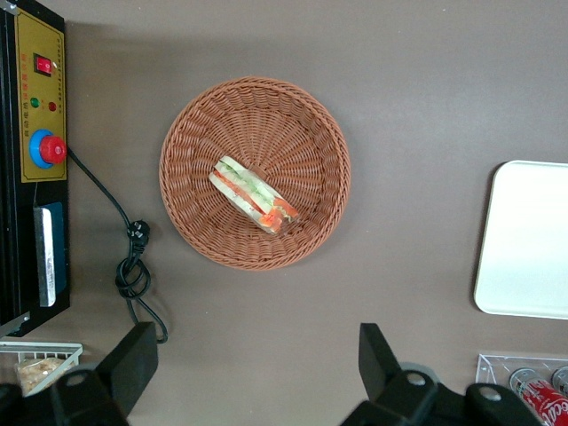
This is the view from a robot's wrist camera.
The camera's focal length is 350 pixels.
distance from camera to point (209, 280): 61.0 cm
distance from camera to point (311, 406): 64.2 cm
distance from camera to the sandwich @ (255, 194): 47.9 cm
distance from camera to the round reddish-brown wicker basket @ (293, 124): 55.4 cm
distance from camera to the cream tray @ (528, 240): 57.9 cm
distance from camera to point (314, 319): 61.5 cm
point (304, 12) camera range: 53.7 cm
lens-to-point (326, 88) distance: 55.3 cm
